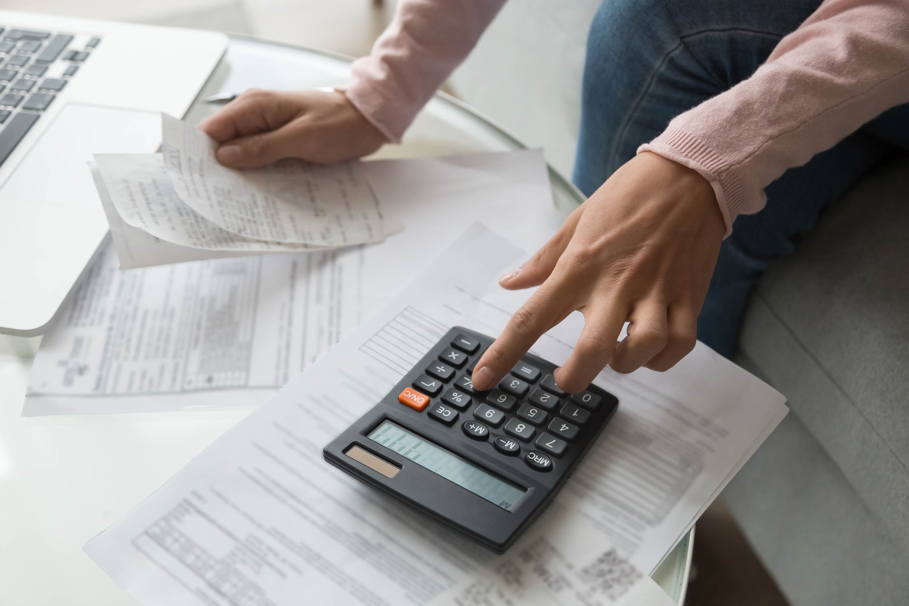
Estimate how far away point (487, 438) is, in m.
0.38
